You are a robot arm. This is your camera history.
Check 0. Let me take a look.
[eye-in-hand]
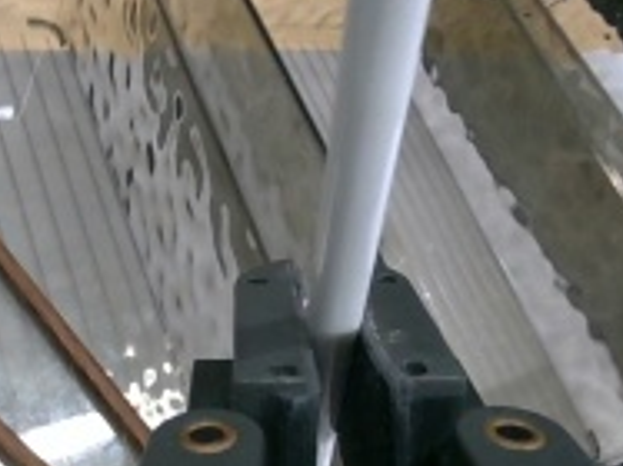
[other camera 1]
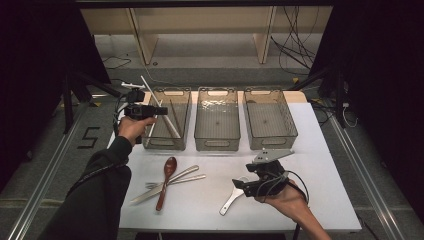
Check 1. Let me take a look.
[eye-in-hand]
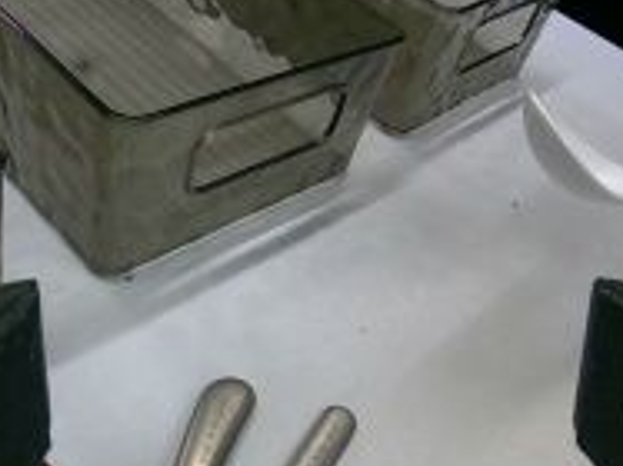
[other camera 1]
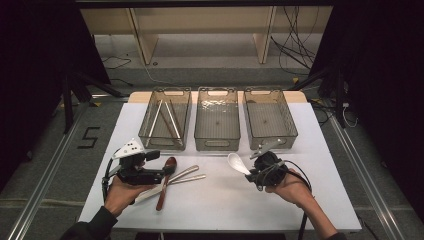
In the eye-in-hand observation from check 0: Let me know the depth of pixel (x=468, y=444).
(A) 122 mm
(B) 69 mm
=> B
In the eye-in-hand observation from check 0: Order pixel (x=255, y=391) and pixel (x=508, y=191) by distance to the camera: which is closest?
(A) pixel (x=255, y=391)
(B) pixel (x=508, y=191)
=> A
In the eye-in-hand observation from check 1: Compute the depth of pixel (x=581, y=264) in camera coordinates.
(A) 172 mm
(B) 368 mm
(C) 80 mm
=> B
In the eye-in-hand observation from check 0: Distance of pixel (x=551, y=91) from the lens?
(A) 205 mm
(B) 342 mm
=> B
